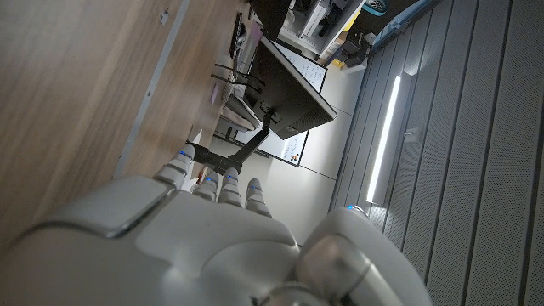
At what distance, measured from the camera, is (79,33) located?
0.132m

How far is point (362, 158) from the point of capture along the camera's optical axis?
223.5cm

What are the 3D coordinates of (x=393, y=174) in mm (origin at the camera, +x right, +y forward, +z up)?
(1180, 1768, -148)

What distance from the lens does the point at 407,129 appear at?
1.793m

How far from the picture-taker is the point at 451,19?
5.700 ft

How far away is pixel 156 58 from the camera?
23.8cm

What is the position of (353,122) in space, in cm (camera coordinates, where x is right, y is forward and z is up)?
(120.0, 266.1, 45.5)

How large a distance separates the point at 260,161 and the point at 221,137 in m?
0.566

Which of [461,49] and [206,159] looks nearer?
[206,159]

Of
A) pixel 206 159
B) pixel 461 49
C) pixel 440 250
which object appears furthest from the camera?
pixel 461 49

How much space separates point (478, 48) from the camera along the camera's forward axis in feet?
4.726

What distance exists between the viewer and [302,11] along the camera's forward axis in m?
2.228

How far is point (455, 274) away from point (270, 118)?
139.9cm

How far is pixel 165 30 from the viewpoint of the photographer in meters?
0.235

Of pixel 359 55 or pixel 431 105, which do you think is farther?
pixel 359 55

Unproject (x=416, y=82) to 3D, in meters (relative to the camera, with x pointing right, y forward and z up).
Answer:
(1.475, 1.881, 0.690)

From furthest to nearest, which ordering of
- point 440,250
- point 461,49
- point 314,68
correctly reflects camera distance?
point 314,68 > point 461,49 > point 440,250

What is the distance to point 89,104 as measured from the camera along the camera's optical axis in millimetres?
160

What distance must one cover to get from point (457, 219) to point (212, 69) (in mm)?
1641

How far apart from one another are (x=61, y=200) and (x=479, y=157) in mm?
1855

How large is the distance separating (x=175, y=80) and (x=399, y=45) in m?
2.886

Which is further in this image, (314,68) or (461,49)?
(314,68)

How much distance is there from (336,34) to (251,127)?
142.2 cm
